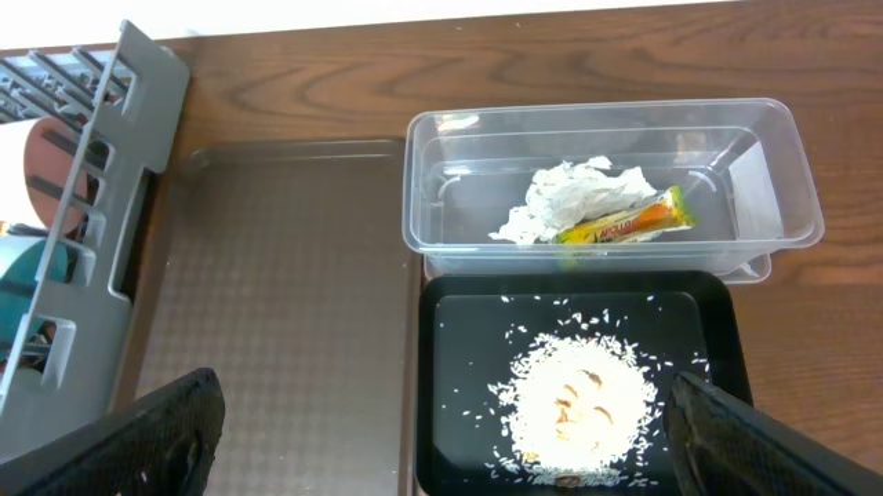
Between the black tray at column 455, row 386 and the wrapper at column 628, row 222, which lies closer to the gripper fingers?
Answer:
It's the black tray that's closer.
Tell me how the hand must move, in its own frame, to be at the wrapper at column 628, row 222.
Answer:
The hand-frame displacement from the fingertips to the wrapper at column 628, row 222 is 18.0 cm to the right, 8.5 cm down and 32.7 cm forward.
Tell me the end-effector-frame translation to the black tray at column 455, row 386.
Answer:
It's 1.5 cm to the right, 21.8 cm down and 25.0 cm forward.
